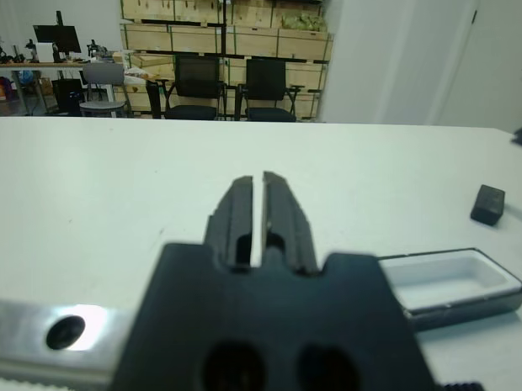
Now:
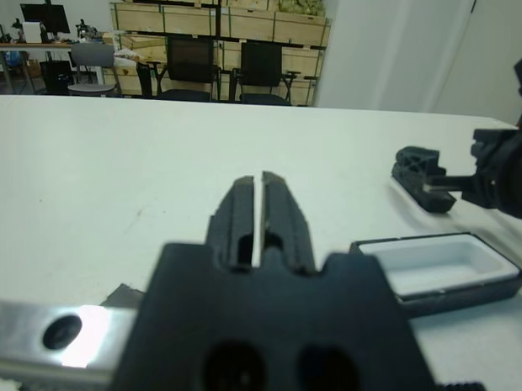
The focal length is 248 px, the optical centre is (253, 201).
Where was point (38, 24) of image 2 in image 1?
[50, 45]
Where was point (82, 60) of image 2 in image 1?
[92, 79]
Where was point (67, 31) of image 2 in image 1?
[79, 51]
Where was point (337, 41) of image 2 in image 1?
[339, 55]
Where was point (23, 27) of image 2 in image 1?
[37, 47]
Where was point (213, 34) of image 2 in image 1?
[219, 51]
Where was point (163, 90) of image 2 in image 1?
[171, 106]
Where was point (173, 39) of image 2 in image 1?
[181, 58]
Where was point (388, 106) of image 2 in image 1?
[392, 116]
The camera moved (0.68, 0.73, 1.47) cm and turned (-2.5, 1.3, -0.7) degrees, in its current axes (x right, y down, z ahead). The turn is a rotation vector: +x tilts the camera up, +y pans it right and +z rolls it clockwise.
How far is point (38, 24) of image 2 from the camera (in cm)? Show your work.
In image 1: (50, 45)
Lens distortion: too large to triangulate
Depth ≈ 250.0 cm
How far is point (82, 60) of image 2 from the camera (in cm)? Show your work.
In image 1: (92, 79)
Lens distortion: small
Corrected for the turn = (92, 79) rotated by (2.5, -1.3, 0.7) degrees = (82, 61)
Disparity in y = 61 - 60 = 1 px, too small to triangulate
Depth ≈ 223.6 cm
